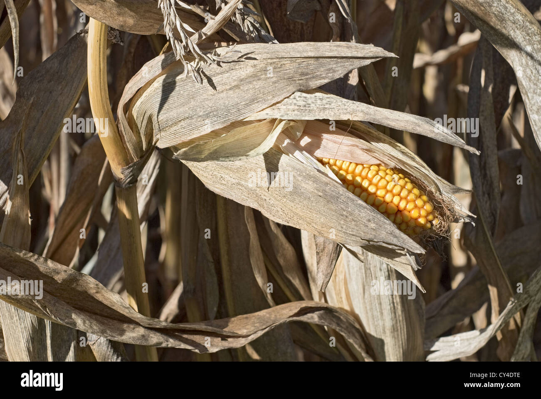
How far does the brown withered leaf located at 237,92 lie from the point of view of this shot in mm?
398
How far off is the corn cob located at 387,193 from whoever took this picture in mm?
394
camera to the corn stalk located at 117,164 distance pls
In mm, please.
442
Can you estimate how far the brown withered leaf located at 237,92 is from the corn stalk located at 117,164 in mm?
105
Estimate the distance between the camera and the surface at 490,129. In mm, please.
521
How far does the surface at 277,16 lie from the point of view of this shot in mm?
498
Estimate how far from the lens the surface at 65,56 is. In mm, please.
478
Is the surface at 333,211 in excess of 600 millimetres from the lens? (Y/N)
N
